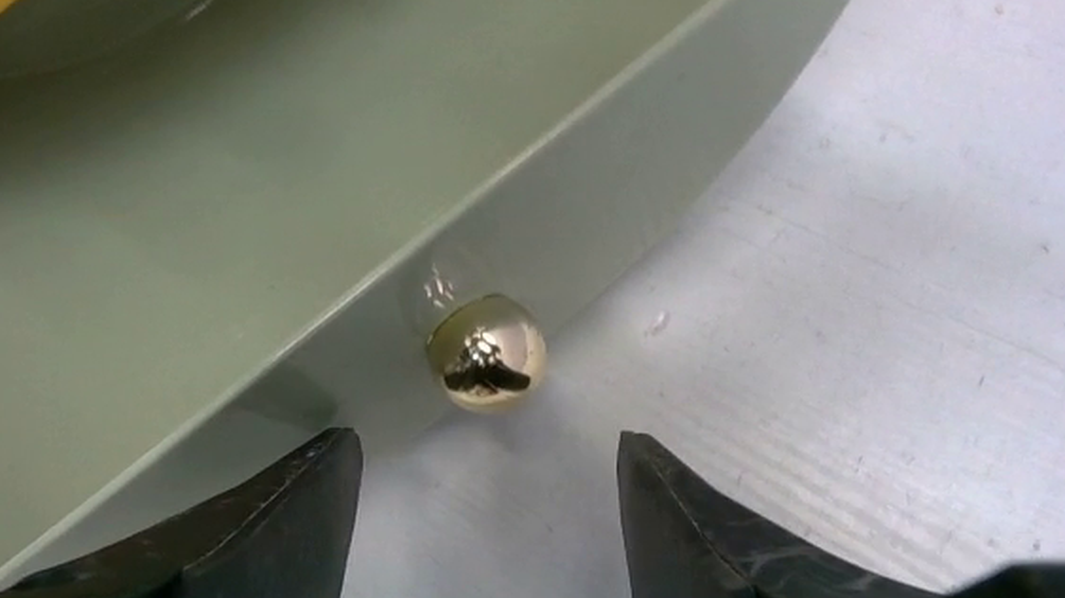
- Measured side to side, is the small gold knob at column 485, row 352 larger than 4 centimetres? Yes or no?
- no
- How far back from the lens is the small gold knob at column 485, row 352?
- 14.0 centimetres
